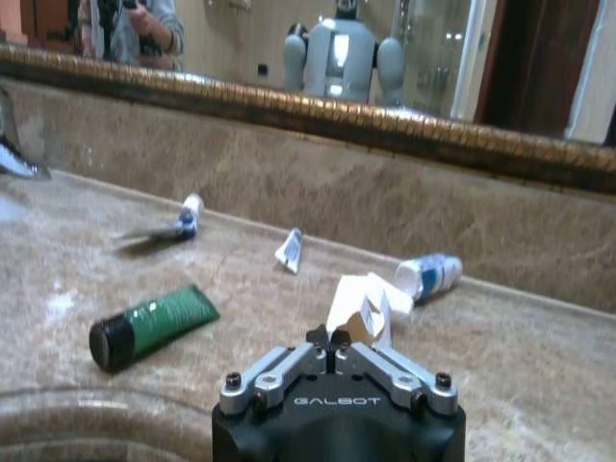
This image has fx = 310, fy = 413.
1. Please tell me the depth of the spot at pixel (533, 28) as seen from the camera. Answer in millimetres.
around 1269 mm
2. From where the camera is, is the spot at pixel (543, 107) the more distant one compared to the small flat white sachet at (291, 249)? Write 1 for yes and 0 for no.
1
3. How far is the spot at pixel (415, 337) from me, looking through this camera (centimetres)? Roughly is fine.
around 32 cm
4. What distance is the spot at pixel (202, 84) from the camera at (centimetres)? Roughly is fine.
around 54 cm
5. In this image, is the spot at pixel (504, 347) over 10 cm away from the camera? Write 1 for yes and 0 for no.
1
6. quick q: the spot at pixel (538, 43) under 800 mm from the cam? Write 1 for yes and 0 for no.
0
